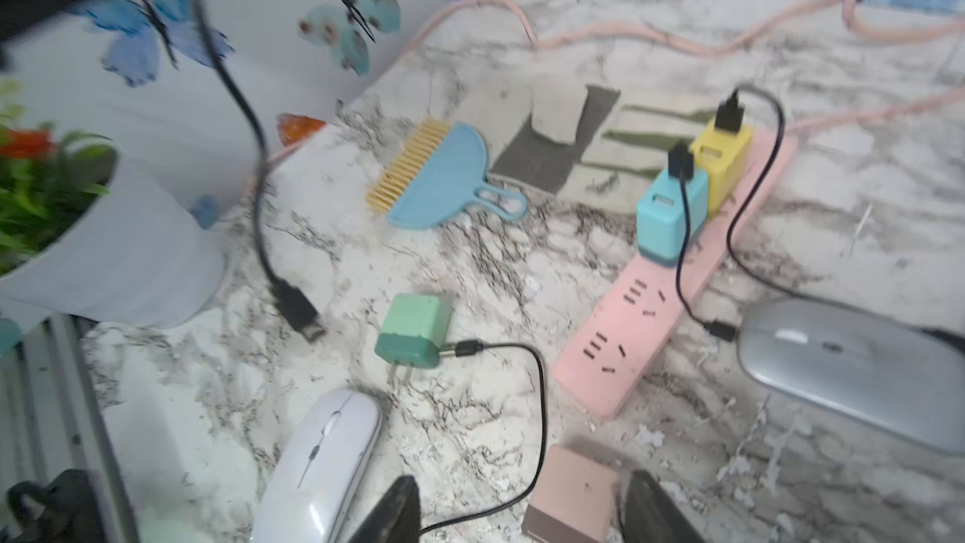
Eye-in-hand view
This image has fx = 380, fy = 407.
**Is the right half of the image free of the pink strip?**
no

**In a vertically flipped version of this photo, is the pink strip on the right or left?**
right

